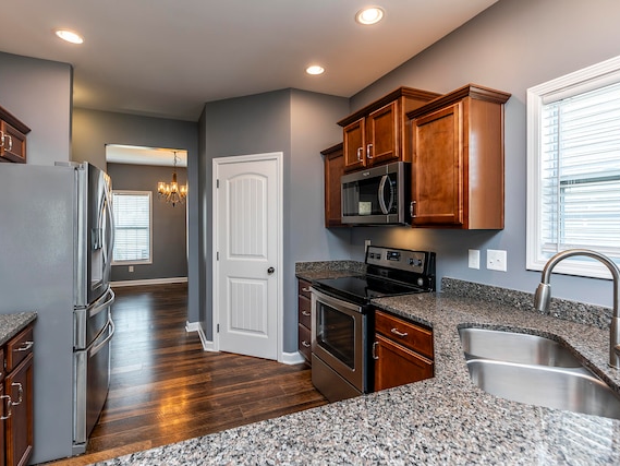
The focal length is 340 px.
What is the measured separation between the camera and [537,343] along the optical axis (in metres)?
1.55

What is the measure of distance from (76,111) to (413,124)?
3873 mm

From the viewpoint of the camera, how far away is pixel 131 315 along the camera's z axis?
16.8 feet

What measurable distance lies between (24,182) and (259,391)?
2199mm

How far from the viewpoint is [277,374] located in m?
3.12

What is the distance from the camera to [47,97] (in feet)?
9.09

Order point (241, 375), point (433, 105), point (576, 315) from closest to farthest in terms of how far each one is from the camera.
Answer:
1. point (576, 315)
2. point (433, 105)
3. point (241, 375)

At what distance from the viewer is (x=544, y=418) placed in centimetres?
81

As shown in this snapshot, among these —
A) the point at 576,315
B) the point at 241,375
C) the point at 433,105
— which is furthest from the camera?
the point at 241,375

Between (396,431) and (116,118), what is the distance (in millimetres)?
4580

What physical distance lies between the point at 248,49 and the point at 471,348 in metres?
2.57

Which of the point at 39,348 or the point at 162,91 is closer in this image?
the point at 39,348

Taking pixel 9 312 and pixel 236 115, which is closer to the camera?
pixel 9 312

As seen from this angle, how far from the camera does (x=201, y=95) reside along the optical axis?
11.6 ft

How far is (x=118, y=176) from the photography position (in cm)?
750

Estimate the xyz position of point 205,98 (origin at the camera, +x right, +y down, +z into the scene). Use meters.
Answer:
(-1.13, -1.44, 3.63)

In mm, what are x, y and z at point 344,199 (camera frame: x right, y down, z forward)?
(309, -301, 3025)

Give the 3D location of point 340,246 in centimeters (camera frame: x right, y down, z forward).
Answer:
(33, 14, 368)

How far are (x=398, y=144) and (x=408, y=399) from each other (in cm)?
181

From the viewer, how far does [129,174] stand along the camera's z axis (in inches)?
299

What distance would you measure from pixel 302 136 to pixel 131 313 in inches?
155

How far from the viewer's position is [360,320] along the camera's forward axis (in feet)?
7.13

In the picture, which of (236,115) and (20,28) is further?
(236,115)
